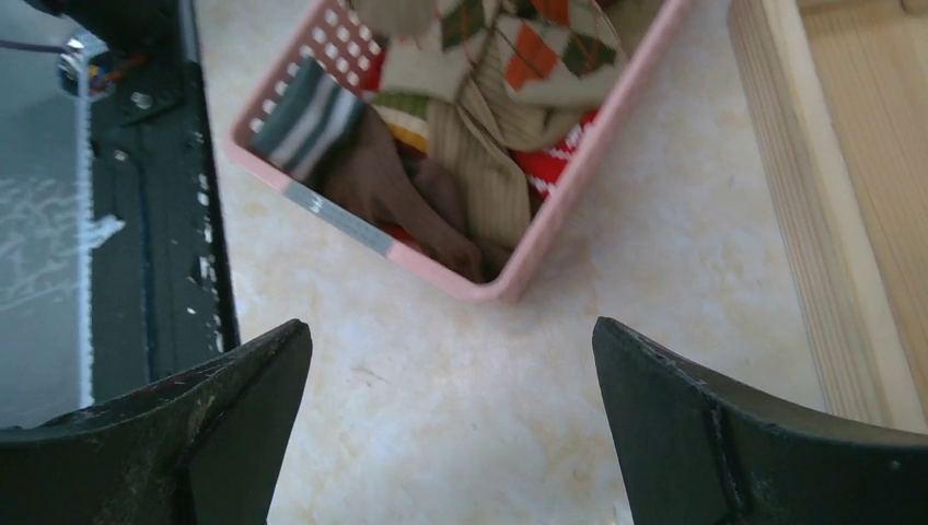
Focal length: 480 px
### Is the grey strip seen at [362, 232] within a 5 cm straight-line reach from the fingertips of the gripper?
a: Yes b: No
b

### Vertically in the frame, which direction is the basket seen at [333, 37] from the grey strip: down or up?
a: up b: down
a

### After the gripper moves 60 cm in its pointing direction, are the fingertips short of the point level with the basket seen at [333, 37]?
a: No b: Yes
a

